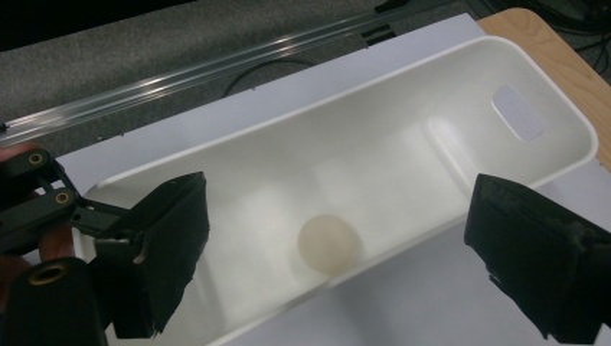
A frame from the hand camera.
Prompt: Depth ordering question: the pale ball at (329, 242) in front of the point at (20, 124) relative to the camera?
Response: yes

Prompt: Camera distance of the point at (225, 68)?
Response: about 116.1 cm

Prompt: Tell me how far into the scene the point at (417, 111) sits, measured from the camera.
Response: about 26.8 cm

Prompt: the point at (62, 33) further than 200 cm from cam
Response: no

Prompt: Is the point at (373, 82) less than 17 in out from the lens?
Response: yes

